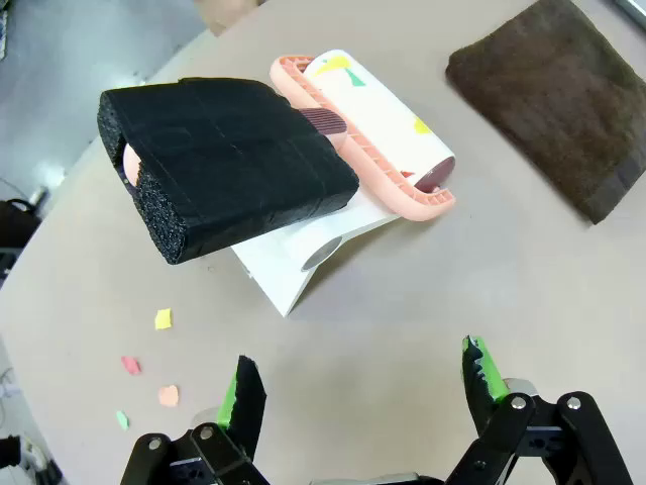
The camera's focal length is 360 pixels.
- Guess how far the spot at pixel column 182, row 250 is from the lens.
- 0.098 meters
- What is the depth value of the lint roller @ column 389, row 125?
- 0.182 meters
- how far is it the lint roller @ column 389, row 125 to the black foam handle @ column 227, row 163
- 0.102 meters
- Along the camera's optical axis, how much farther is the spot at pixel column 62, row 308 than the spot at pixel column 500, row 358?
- 0.066 meters
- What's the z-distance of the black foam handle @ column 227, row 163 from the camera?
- 0.114 meters
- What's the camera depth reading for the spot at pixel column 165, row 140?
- 0.105 meters
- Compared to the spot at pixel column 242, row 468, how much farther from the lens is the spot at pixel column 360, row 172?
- 0.096 meters
